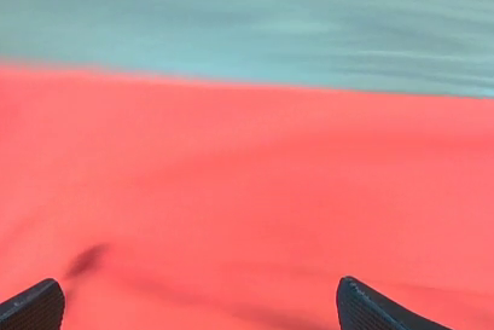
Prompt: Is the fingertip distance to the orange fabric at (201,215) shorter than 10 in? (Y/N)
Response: Y.

